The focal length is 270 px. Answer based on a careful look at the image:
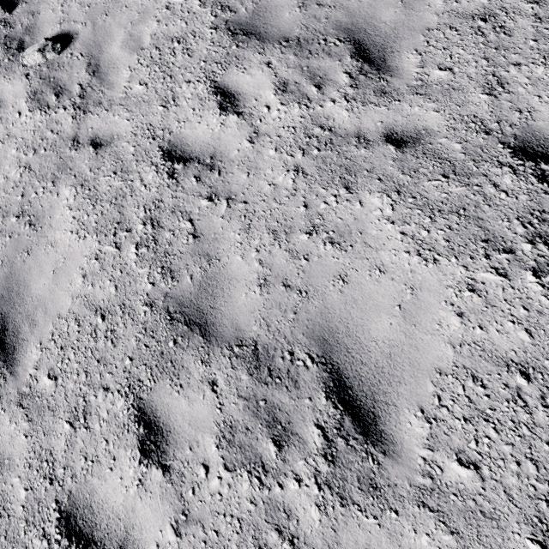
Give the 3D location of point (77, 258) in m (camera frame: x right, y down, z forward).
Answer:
(-2.50, -0.20, 3.49)

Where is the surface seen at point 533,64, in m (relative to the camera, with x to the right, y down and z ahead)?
(2.94, -2.38, 3.12)

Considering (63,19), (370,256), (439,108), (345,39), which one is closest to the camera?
(370,256)

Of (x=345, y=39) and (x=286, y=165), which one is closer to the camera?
(x=286, y=165)

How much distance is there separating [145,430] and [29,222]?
332 cm

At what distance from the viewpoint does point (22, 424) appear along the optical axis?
301 centimetres

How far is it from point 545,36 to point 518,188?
207 cm

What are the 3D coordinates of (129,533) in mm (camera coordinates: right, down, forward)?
(-1298, 2322, 2465)

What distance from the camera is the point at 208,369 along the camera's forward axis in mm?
2775

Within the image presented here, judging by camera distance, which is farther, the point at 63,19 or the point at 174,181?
the point at 63,19

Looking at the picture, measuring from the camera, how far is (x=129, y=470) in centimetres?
262

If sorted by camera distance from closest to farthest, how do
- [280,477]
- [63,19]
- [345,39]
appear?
[280,477]
[345,39]
[63,19]

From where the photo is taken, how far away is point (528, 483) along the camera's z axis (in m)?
2.03

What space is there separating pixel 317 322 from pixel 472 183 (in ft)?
7.06

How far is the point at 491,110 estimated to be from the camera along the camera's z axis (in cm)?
307

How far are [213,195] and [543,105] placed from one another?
3792 millimetres

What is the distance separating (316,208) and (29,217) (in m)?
4.00

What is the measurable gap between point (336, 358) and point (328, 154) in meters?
2.34

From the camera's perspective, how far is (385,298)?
265 centimetres

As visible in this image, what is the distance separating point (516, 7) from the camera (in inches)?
132

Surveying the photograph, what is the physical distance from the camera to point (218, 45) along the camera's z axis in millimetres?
4031

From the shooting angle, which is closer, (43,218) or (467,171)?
(467,171)

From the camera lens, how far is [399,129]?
3223mm
